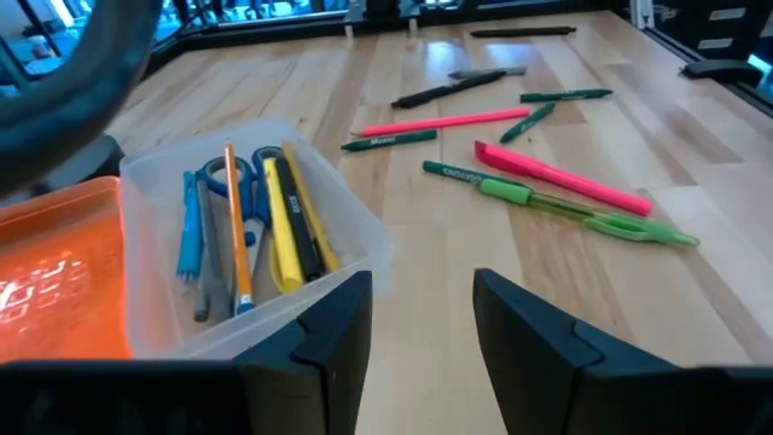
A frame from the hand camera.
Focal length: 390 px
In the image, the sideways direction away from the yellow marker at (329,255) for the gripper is right.
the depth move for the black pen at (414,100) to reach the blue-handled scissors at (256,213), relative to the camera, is closer
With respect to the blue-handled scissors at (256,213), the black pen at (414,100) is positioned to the right in the frame.
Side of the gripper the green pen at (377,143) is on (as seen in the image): left
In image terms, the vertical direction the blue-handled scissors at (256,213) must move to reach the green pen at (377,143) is up.
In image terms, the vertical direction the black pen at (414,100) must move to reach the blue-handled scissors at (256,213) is down.
